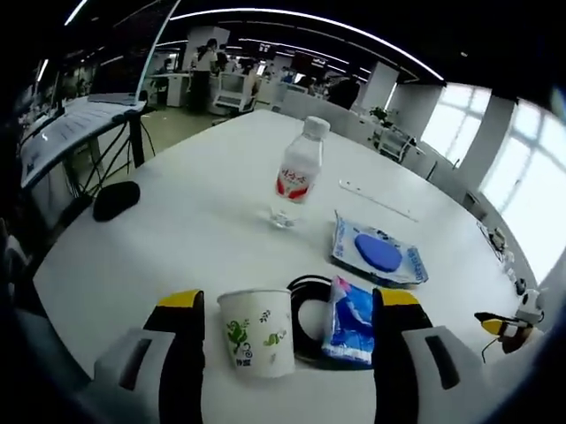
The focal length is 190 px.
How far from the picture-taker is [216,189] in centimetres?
32.7

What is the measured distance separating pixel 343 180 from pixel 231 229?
35.4 centimetres

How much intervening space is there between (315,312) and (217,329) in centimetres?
11.9

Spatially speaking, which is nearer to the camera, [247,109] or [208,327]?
[208,327]

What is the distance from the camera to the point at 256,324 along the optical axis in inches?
5.05

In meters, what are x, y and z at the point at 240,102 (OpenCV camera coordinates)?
(-0.670, -1.501, 2.215)

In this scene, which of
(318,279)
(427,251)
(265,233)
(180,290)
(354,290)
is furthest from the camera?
(427,251)

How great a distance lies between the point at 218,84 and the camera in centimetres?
208.5

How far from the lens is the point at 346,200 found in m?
0.432

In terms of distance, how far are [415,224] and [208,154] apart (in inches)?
23.58

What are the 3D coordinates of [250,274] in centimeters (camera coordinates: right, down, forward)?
(-4.8, 8.1, 22.6)

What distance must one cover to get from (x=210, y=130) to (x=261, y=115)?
0.371m

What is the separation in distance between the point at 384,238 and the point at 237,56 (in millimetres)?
3525

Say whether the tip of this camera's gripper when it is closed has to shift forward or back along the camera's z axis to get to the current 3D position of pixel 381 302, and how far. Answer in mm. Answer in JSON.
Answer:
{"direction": "back", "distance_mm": 34}

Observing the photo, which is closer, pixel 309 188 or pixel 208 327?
pixel 208 327

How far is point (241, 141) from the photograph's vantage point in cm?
52.0

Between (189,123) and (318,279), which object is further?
(189,123)

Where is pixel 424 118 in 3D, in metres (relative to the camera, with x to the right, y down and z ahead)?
(3.298, -2.217, 3.216)

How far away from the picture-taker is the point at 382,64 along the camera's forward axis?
12.010 feet

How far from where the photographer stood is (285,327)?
0.449 feet

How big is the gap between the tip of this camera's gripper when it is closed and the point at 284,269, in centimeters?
12.5

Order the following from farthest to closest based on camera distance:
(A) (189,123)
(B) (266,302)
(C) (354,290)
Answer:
(A) (189,123) > (C) (354,290) > (B) (266,302)

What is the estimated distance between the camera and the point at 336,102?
208.1cm

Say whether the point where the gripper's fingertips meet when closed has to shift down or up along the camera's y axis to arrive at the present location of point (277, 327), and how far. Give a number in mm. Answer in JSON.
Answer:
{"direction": "down", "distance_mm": 46}

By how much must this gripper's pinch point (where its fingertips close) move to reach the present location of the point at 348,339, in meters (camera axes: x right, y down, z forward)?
(0.065, 0.086, 0.031)

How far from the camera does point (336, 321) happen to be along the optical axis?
0.162 meters

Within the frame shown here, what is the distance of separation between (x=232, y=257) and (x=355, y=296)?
6.56 inches
